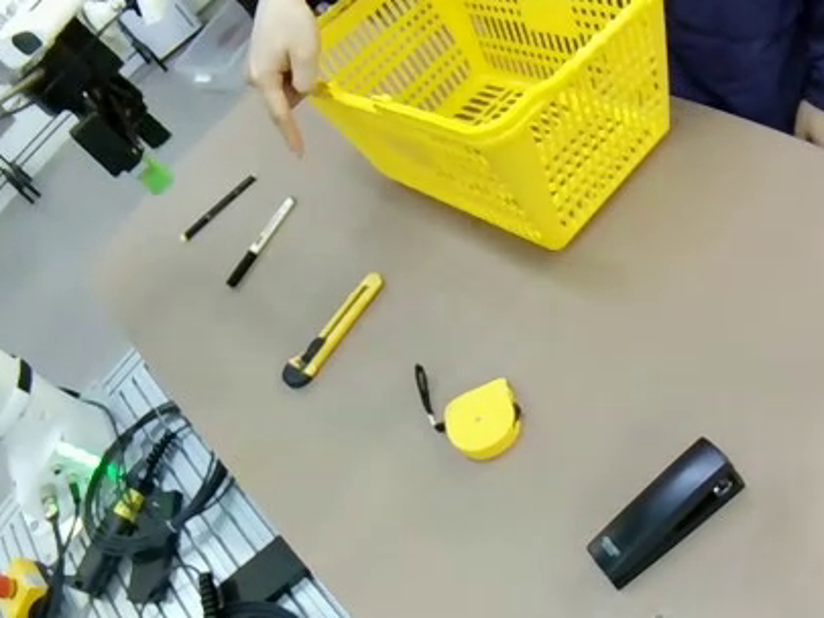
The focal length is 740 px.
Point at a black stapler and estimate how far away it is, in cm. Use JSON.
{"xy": [700, 480], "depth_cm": 46.4}
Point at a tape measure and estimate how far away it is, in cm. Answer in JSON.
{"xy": [483, 419], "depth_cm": 59.1}
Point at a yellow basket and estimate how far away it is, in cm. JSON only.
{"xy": [497, 70], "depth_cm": 82.4}
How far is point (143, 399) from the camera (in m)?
1.065
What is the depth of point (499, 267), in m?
0.696
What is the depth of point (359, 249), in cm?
79.7
